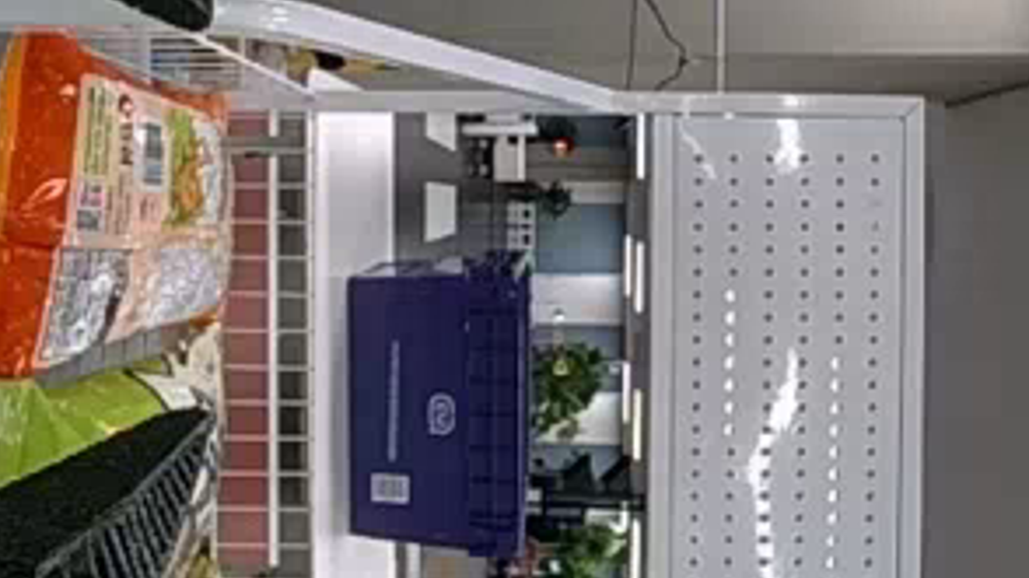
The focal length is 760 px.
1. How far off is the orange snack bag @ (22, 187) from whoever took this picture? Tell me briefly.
That's 0.32 m.
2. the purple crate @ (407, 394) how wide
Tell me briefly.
Looks like 0.35 m.
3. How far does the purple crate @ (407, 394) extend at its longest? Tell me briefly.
That's around 0.52 m.
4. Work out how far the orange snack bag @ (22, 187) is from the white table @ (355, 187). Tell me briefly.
I get 1.16 m.
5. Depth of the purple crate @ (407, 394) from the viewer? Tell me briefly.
Maybe 1.42 m.
